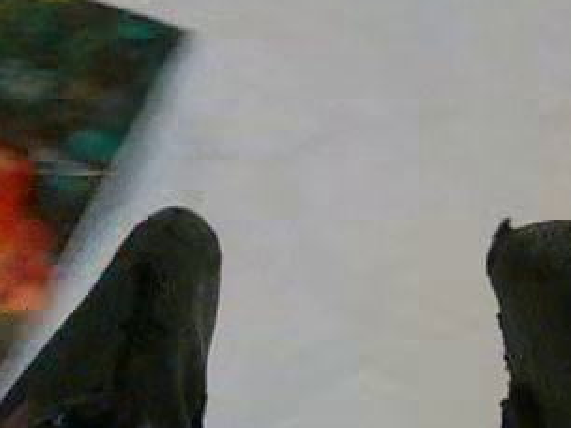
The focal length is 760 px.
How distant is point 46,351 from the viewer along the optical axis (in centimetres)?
7.2

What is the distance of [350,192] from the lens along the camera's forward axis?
311 mm

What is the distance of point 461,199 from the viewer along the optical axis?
30.8 centimetres

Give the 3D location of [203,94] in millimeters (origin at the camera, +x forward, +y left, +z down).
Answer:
(340, 37, -53)

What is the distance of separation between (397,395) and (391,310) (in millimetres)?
32

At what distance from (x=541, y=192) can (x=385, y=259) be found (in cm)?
7.3

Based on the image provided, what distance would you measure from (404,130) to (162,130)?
0.105m

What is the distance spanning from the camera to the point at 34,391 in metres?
0.068

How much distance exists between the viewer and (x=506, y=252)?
0.322ft

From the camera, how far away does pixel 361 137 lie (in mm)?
326

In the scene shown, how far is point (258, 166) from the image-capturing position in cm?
31.8

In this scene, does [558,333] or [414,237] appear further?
[414,237]

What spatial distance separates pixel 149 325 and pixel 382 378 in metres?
0.204

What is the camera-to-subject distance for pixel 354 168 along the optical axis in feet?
1.041

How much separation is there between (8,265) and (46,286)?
0.65 inches

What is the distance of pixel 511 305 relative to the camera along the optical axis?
94 millimetres

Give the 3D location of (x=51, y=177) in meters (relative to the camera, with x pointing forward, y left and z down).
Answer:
(0.305, 0.094, -0.015)

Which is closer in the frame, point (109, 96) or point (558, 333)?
point (558, 333)

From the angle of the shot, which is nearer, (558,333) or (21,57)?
(558,333)

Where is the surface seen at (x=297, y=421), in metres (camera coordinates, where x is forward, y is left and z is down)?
(0.260, -0.004, 0.070)

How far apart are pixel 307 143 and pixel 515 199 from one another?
0.293ft
